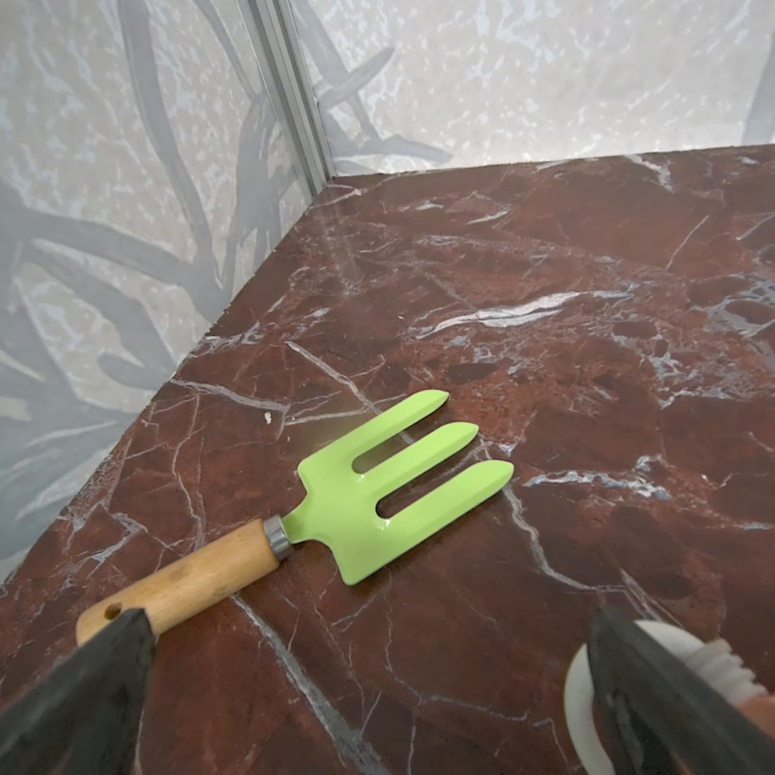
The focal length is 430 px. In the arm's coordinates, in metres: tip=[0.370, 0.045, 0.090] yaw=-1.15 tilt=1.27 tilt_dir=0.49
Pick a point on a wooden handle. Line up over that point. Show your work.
Wooden handle: pixel (197, 578)
Where the gripper would land: (424, 713)
Error right in the picture ≈ -0.087 m
Error up in the picture ≈ 0.045 m
Picture right, in the arm's axes = (cos(yaw), sin(yaw)) = (cos(-1.15), sin(-1.15)) = (0.408, -0.913)
Picture up, in the arm's axes = (-sin(yaw), cos(yaw)) = (0.913, 0.408)
Move = error right · picture right + error up · picture up = -0.087 · (0.408, -0.913) + 0.045 · (0.913, 0.408) = (0.006, 0.098) m
Goal = tip + move = (0.370, 0.045) + (0.006, 0.098) = (0.376, 0.143) m
Length of the move = √(0.006² + 0.098²) = 0.098 m
Lined up before moving (within 0.02 m)? 0.098 ≥ 0.02, so no
